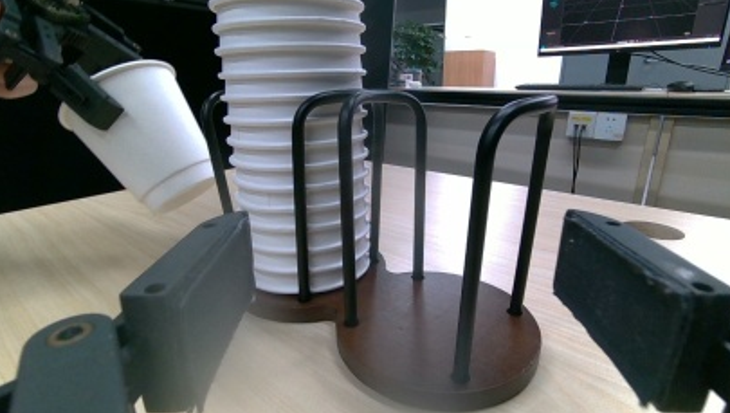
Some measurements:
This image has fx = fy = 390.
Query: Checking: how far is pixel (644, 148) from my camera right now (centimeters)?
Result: 124.8 centimeters
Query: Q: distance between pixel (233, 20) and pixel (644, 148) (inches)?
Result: 56.5 inches
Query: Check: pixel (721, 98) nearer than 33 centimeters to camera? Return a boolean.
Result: false
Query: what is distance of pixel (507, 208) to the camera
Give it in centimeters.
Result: 42.5 centimeters
